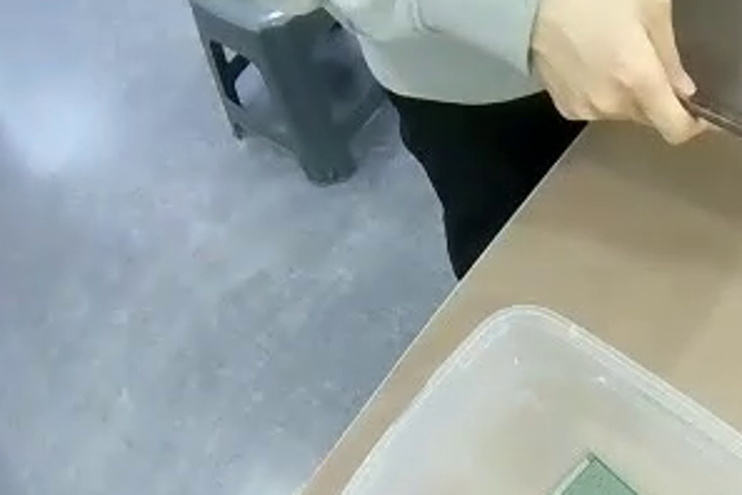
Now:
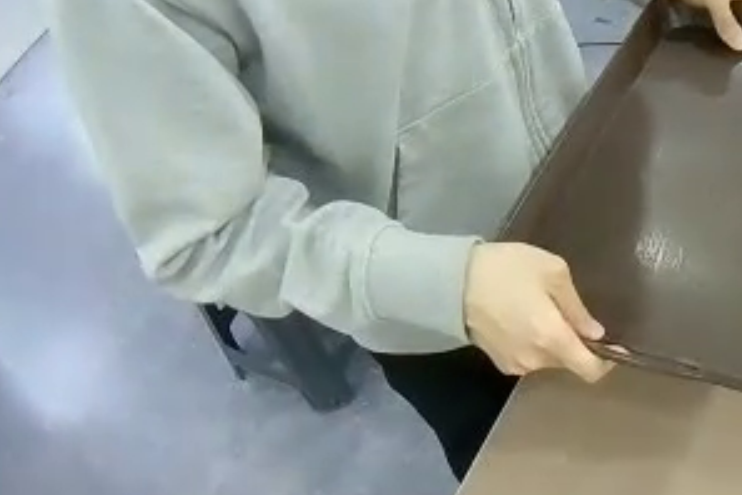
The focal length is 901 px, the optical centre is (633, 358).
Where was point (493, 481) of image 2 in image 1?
[515, 263]
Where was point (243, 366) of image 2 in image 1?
[242, 124]
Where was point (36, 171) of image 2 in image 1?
out of view
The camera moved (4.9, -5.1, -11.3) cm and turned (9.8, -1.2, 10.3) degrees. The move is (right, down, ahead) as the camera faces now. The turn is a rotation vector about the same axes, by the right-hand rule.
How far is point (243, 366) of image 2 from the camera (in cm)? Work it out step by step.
Same point in image 1: (242, 124)
Lens distortion: too large to triangulate
Depth ≈ 184.4 cm
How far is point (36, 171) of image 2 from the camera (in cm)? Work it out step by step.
Same point in image 1: out of view, so can't triangulate
Depth ≈ 225.0 cm
